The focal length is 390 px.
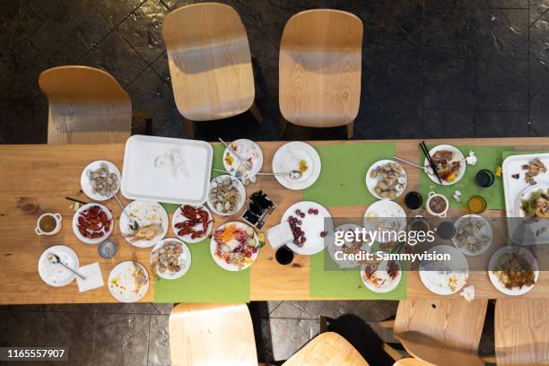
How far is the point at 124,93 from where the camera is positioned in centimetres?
255

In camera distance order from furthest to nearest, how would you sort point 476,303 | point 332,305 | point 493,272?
point 332,305 > point 476,303 > point 493,272

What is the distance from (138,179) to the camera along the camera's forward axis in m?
2.13

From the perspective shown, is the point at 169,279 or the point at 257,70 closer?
the point at 169,279

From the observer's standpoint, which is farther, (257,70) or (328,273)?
(257,70)

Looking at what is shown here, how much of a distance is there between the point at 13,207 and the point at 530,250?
278 cm

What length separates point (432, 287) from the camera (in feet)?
6.68

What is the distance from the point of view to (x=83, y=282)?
2076 millimetres

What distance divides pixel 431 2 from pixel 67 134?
303cm

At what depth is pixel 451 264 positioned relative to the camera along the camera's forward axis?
2.05 m

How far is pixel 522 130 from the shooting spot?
10.5 feet

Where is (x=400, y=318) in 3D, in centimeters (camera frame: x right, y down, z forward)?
(77, 83, 241)

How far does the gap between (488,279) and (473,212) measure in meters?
0.35

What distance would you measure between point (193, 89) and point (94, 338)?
82.1 inches

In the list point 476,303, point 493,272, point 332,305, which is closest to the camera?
point 493,272

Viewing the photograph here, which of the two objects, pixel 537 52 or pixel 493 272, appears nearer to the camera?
pixel 493 272

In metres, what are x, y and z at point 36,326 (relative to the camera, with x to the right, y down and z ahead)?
(-1.87, 1.13, 3.09)

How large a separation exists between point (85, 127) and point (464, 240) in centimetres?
244

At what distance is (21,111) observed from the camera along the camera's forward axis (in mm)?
3314

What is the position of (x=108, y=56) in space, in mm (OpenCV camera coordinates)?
(-1413, -1070, 3338)

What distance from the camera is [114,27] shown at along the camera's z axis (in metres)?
3.36

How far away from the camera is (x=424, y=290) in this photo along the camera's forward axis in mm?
2049

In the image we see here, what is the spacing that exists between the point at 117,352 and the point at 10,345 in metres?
0.85
